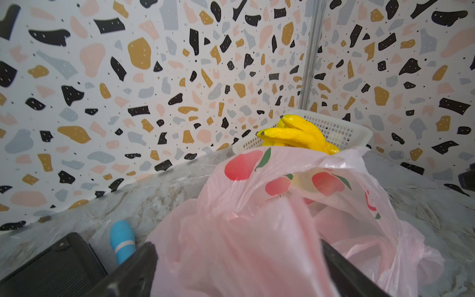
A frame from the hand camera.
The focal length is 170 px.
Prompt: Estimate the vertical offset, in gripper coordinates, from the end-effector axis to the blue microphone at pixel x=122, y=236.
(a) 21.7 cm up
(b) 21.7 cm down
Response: (b)

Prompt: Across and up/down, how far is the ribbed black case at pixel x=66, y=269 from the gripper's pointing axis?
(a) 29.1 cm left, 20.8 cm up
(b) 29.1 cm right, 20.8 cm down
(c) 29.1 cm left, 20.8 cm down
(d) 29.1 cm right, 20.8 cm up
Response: (c)

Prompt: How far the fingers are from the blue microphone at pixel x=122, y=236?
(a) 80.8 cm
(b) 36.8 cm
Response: (b)

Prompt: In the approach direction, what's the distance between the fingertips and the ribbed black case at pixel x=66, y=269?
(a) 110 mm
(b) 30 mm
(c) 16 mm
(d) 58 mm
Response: (a)

